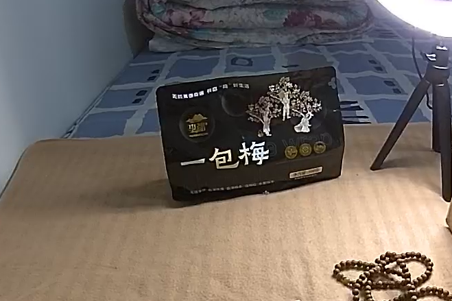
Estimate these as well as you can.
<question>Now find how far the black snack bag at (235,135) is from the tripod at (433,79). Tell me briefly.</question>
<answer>Around 270 millimetres.</answer>
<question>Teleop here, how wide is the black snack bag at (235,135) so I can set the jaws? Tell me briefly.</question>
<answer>Somewhere near 150 millimetres.</answer>
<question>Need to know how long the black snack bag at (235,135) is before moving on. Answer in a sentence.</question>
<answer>That's around 232 millimetres.</answer>
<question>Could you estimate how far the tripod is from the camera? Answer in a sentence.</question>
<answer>It's 517 millimetres away.</answer>
